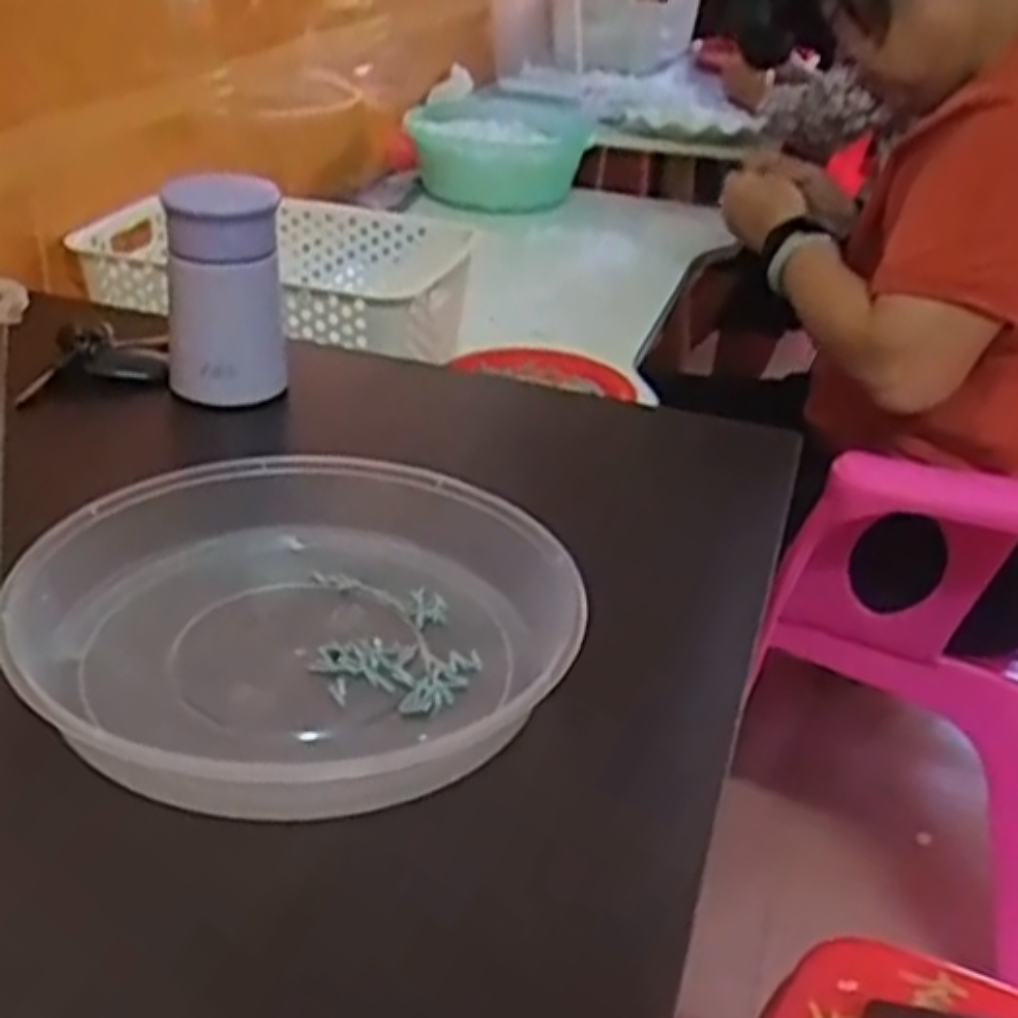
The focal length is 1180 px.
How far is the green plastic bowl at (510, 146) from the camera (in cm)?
165.9
